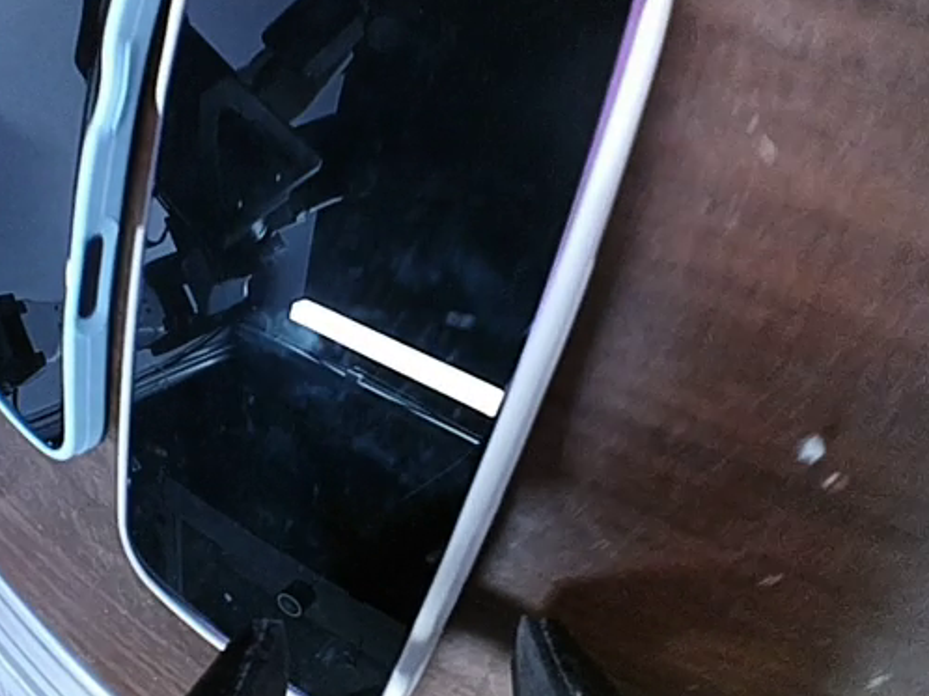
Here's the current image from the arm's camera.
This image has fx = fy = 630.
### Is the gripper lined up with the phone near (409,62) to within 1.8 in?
No

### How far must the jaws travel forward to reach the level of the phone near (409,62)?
0.027 m

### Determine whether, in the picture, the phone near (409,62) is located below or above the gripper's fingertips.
Above

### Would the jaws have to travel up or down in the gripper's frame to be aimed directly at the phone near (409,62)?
Up

